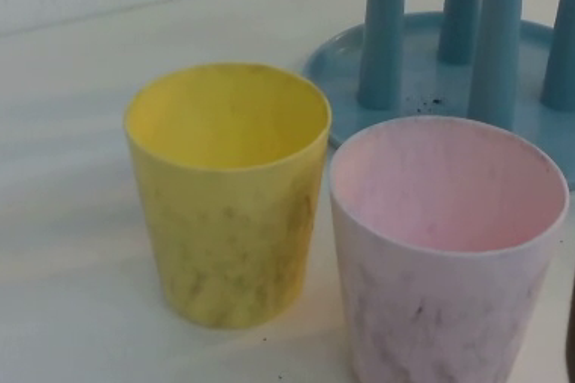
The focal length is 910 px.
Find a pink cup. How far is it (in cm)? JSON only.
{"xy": [445, 259], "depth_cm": 27.3}
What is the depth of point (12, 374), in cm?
34.4
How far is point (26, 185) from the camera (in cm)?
44.4
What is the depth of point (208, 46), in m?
0.573
